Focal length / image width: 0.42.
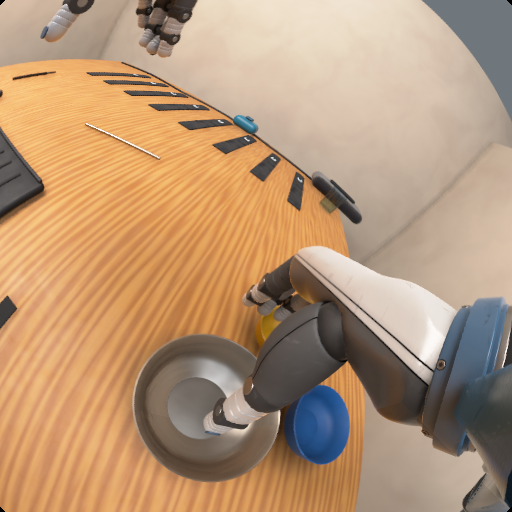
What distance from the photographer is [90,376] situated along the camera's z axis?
0.529 feet

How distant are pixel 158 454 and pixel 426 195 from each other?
2.04m

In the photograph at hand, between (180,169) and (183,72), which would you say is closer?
(180,169)

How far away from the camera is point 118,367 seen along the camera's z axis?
0.19 m

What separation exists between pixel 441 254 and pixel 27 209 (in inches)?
71.46

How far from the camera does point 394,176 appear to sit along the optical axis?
1357 mm

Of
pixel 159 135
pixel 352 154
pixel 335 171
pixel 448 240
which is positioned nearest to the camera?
pixel 159 135

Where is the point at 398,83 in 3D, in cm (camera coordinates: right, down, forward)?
(101.1, -122.3, 93.9)

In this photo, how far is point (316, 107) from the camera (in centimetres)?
123.5

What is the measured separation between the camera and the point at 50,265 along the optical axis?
19.3 cm

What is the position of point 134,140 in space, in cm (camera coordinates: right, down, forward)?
(-32.8, -31.2, 46.1)

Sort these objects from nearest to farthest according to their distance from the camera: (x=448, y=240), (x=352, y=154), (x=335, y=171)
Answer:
(x=448, y=240) → (x=352, y=154) → (x=335, y=171)

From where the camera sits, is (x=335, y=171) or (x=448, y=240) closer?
(x=448, y=240)

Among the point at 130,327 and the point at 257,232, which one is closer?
the point at 130,327

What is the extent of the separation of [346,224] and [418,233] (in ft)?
2.06

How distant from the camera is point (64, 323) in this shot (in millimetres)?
173

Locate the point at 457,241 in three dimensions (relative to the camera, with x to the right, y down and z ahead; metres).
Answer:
(1.318, -0.095, 0.974)

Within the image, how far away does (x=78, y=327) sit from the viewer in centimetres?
18.3

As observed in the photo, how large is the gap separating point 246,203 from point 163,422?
1.758ft

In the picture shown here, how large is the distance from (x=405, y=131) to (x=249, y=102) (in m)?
1.18

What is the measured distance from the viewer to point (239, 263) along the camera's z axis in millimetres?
423

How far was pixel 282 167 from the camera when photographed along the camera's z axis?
3.504 ft

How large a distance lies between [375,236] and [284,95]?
53.67 inches
